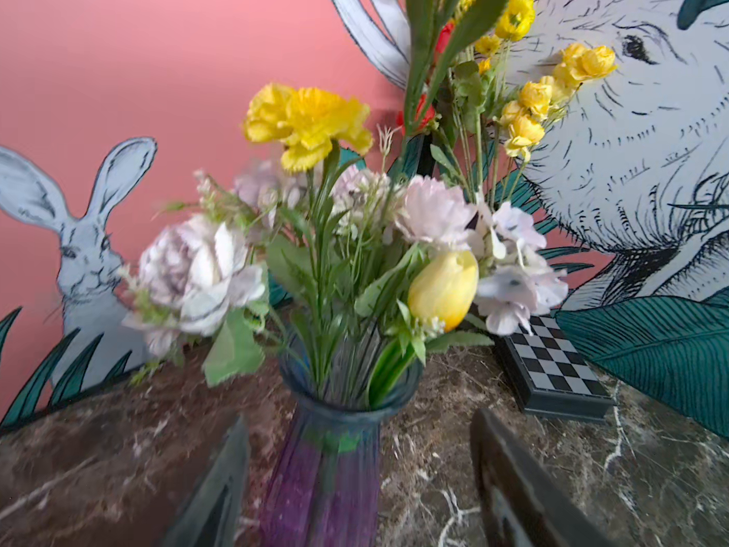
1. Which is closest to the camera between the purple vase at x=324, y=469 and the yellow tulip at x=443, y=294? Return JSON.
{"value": "yellow tulip"}
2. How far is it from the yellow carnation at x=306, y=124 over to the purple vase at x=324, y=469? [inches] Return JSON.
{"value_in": 9}
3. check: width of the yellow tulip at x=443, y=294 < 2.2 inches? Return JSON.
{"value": true}
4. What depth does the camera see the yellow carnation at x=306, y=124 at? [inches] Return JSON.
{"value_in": 7}
